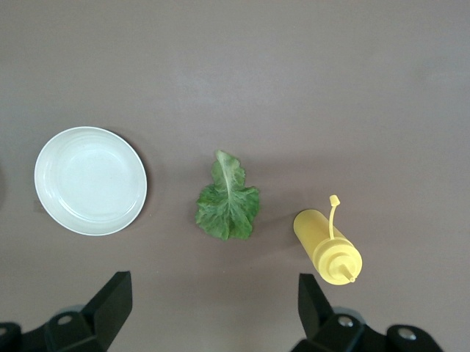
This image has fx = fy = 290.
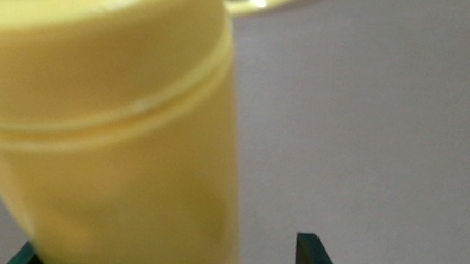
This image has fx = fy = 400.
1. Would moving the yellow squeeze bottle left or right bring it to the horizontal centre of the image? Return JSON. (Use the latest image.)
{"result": "right"}
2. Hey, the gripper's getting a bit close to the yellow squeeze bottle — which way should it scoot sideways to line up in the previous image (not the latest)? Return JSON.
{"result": "right"}
